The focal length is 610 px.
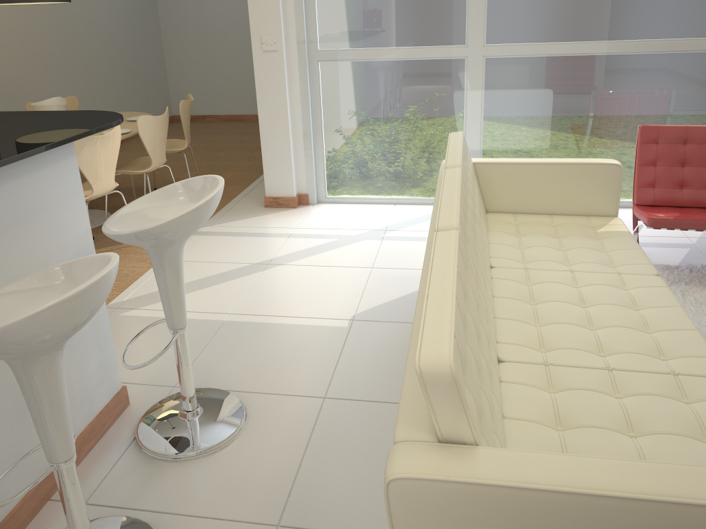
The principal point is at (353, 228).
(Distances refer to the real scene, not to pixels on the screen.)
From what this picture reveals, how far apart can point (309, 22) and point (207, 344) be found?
9.18 feet

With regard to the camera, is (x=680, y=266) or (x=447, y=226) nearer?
(x=447, y=226)

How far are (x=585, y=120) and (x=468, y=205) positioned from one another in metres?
2.69

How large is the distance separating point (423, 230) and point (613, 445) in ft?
9.70

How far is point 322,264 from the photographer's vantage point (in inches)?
158

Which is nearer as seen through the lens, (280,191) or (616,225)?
(616,225)

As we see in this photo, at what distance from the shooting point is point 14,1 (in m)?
4.24

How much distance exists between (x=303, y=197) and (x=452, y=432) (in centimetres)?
409

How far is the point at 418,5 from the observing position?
4607 mm

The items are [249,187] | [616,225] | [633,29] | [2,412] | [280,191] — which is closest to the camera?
[2,412]

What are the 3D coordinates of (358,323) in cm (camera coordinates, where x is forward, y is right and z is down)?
(325, 3, 51)

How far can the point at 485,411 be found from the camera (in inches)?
57.2

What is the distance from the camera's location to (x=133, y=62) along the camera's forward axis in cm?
842

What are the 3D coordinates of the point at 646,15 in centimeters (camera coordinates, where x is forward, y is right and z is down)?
(436, 210, -152)

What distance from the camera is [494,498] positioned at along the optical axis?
1.15m

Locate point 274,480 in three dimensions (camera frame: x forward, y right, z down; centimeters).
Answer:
(219, -28, 91)

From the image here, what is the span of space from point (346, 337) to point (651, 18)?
323 cm

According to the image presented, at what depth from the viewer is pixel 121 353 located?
3056 mm

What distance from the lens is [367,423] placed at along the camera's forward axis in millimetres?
2466

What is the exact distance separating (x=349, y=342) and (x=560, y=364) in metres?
1.27

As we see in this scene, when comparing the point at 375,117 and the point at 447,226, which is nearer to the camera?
the point at 447,226

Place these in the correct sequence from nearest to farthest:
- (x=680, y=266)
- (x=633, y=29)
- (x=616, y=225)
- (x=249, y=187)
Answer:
(x=616, y=225)
(x=680, y=266)
(x=633, y=29)
(x=249, y=187)

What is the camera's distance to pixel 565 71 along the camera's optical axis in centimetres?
458
